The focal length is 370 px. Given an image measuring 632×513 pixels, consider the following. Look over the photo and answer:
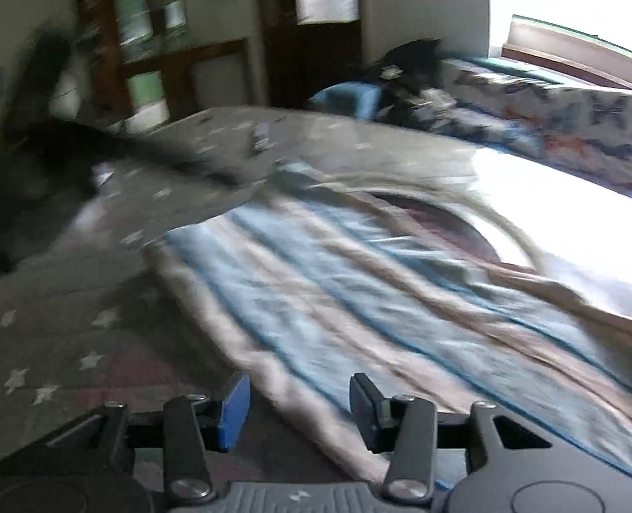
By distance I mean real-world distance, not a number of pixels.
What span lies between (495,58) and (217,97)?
2243 mm

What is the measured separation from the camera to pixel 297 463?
0.168 metres

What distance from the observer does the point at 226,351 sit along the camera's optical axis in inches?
8.81

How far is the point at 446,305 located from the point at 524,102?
171.2 centimetres

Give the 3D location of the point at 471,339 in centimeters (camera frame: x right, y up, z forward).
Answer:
(10.4, -5.3, 22.5)

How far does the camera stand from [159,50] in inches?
93.99

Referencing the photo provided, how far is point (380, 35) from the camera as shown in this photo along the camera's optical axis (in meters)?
1.931

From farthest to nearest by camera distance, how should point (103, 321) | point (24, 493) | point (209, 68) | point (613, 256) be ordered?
point (209, 68)
point (613, 256)
point (103, 321)
point (24, 493)

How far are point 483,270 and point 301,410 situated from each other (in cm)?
19.1

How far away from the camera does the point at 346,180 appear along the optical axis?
17.19 inches

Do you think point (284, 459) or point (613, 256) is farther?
point (613, 256)

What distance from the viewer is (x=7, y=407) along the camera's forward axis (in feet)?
0.604

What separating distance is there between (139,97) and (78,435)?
16.833 ft

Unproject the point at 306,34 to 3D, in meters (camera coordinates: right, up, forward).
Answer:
(-0.052, 1.678, 2.419)

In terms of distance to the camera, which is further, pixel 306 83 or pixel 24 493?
pixel 306 83

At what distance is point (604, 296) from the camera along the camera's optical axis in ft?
0.843

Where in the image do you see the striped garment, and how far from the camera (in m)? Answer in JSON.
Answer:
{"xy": [348, 295], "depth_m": 0.268}

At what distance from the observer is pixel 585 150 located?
1.324m
